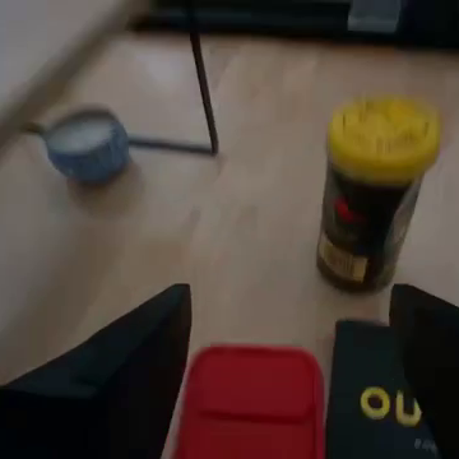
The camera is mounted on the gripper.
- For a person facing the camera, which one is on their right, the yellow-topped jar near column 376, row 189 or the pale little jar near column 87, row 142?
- the pale little jar
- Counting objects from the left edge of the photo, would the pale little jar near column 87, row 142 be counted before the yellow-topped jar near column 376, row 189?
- yes
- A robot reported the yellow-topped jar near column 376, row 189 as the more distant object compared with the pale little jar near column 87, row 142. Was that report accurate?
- no
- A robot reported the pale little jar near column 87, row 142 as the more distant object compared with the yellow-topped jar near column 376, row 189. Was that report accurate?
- yes
